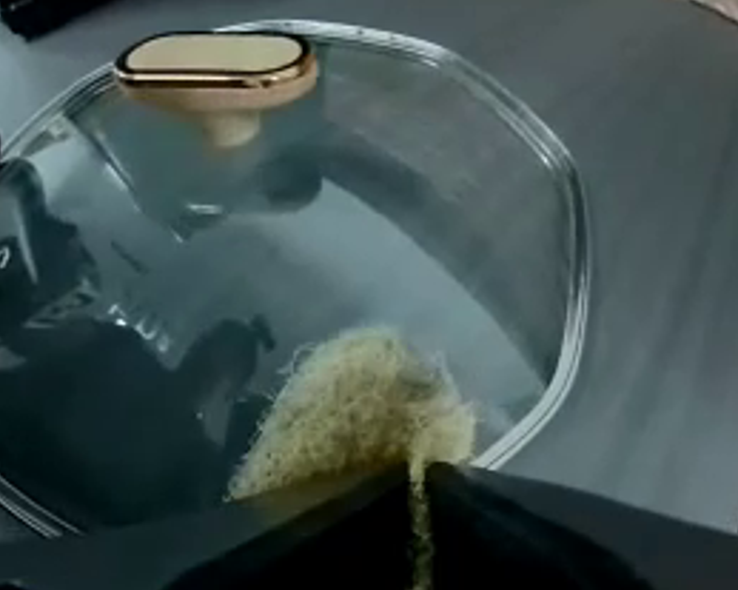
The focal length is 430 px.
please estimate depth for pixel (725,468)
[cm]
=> approx. 12.1 cm
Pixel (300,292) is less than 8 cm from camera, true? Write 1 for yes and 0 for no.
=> 0
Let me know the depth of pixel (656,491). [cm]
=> approx. 12.0 cm
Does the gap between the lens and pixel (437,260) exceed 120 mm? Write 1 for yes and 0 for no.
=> 1
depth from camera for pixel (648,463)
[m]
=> approx. 0.126 m
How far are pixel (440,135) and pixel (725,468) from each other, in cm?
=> approx. 19.7 cm
